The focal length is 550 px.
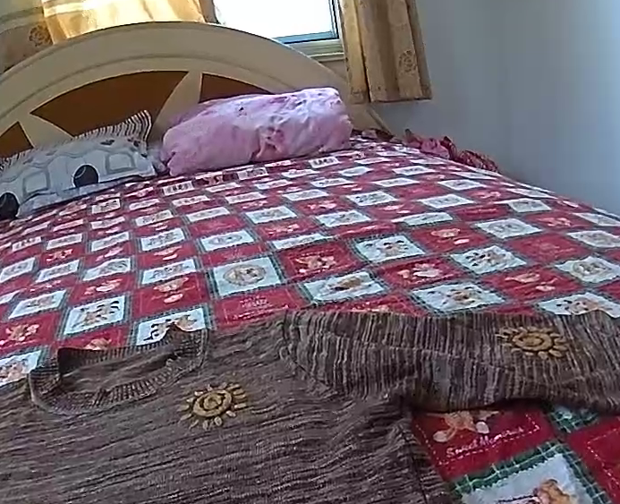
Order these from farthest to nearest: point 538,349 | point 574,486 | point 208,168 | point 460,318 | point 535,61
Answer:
point 535,61 > point 208,168 > point 460,318 > point 538,349 > point 574,486

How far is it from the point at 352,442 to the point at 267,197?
847mm

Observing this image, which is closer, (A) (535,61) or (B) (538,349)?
(B) (538,349)

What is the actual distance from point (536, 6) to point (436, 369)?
1.976 meters

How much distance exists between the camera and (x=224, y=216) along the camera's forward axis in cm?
103.1

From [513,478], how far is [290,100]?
60.25 inches

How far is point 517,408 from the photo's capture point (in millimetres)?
356

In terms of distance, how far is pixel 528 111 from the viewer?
2.114m

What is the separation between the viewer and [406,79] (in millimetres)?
2039

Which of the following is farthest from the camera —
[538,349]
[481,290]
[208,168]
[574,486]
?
[208,168]

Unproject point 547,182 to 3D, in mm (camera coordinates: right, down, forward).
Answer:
(942, -324, 2085)

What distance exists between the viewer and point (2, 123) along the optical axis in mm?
1753

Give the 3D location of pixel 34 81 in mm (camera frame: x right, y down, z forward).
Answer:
(-951, -669, 1748)

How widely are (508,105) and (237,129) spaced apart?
49.38 inches

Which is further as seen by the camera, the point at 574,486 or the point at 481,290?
the point at 481,290

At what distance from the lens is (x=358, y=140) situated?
1.850m

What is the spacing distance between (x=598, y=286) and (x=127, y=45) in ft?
5.705

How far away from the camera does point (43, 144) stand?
1807 mm

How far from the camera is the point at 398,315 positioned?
492 millimetres

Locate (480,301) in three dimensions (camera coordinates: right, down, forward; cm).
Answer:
(17.9, 4.6, 56.1)

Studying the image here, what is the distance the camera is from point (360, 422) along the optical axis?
0.346m

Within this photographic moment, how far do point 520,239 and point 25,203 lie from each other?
1.431 metres

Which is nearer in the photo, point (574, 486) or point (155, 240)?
point (574, 486)
